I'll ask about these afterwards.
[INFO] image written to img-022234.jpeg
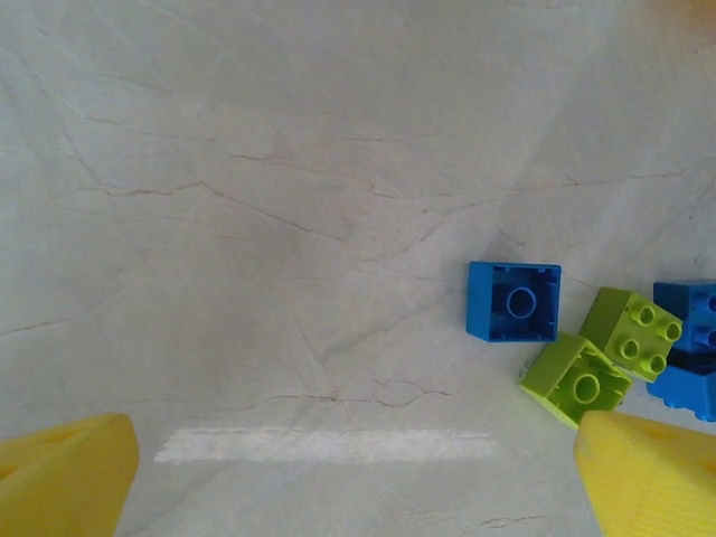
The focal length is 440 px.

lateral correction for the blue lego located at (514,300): right: 6.7 centimetres
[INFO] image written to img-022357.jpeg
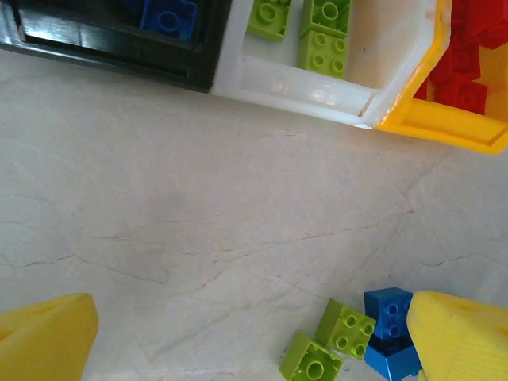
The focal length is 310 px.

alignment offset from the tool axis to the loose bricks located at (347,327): right: 7.0 centimetres, down: 11.4 centimetres
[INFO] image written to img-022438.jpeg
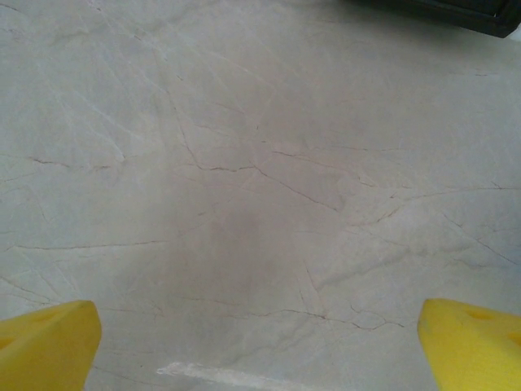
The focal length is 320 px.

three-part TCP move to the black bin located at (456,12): right: 11.8 centimetres, up: 8.8 centimetres, forward: 14.6 centimetres
